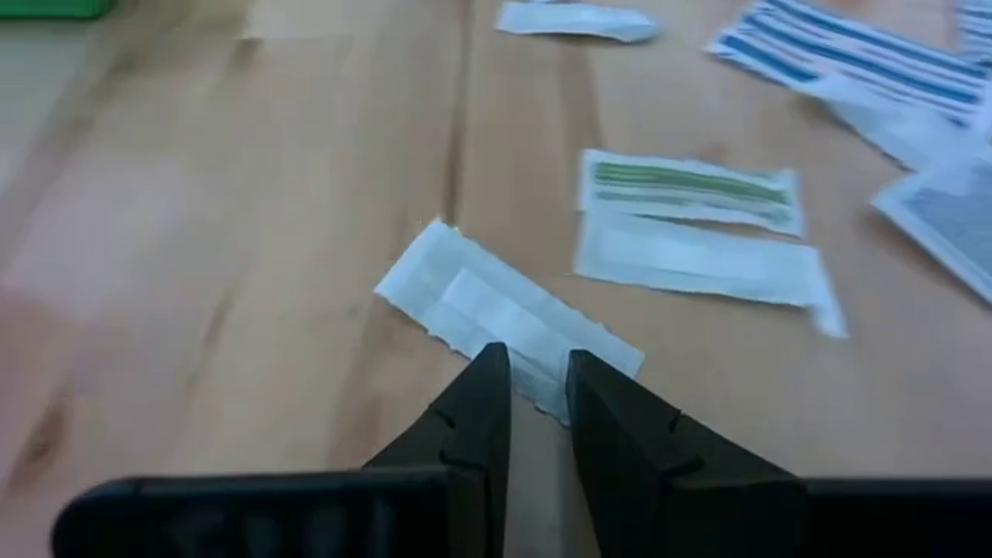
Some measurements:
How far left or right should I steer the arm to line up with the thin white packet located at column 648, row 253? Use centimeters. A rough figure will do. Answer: 3 cm to the right
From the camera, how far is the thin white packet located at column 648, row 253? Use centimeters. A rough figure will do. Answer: 12 cm
